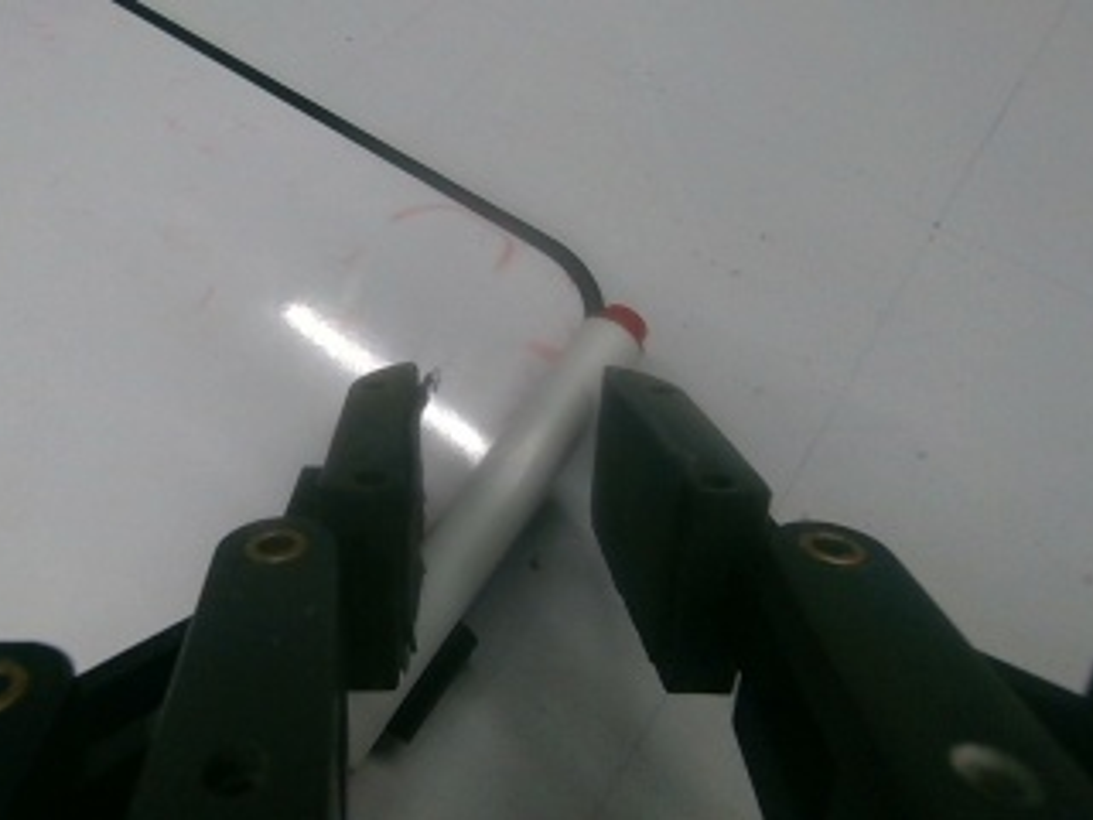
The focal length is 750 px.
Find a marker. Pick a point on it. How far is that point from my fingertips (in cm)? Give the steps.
Where the fingertips would meet: pixel (508, 452), depth ≈ 11.2 cm
Marker: pixel (469, 541), depth ≈ 10.8 cm
Forward = object depth − fingertip depth = 10.8 − 11.2 = -0.4 cm
Right of the fingertips ≈ -0.6 cm
Down from the fingertips ≈ 1.3 cm
Straight-line distance = √(forward² + right² + down²) = √((-0.4)² + (-0.6)² + 1.3²) = 1.5 cm
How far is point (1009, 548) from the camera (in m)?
0.115
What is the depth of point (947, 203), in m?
0.149
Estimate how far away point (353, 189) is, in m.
0.144
